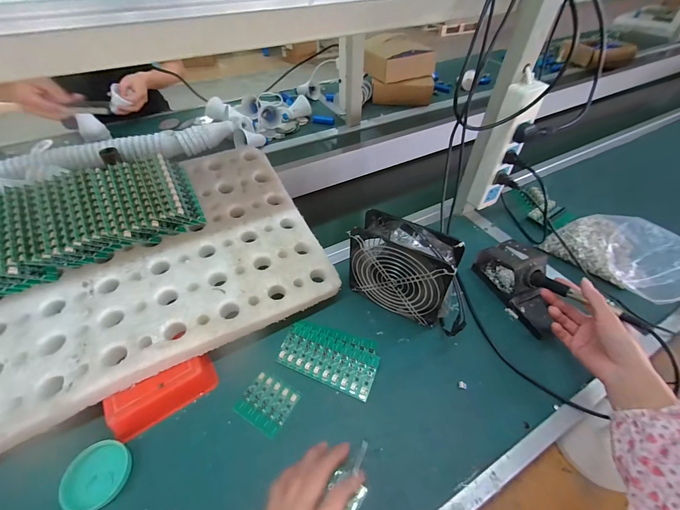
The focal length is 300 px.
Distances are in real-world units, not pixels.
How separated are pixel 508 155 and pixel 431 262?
29.6cm

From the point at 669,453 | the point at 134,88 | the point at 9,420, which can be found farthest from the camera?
the point at 134,88

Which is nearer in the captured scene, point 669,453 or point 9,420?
point 669,453

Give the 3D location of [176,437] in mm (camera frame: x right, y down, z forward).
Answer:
(-203, 228, 374)

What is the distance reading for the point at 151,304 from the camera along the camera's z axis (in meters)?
0.423

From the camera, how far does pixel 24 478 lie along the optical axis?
1.131 feet

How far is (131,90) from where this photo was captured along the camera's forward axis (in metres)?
0.913

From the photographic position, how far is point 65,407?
13.58 inches

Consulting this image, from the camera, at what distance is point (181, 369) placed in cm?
39.6

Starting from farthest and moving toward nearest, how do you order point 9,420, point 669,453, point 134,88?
point 134,88, point 9,420, point 669,453

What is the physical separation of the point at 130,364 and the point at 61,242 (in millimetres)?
210

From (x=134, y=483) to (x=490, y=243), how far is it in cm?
64.7

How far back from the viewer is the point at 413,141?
0.681m

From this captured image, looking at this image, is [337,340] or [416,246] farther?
[337,340]

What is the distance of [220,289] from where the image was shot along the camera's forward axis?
1.457 ft

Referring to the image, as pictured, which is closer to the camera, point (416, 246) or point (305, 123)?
point (416, 246)

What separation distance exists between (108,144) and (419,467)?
3.071 ft

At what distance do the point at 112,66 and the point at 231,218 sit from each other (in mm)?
285

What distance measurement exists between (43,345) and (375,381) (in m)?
0.434

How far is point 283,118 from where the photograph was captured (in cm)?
94.8

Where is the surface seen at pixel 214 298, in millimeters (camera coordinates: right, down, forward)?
(-181, 62, 433)

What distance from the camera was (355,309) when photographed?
0.496 metres

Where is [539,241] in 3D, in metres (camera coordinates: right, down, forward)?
(0.398, -0.027, 0.600)
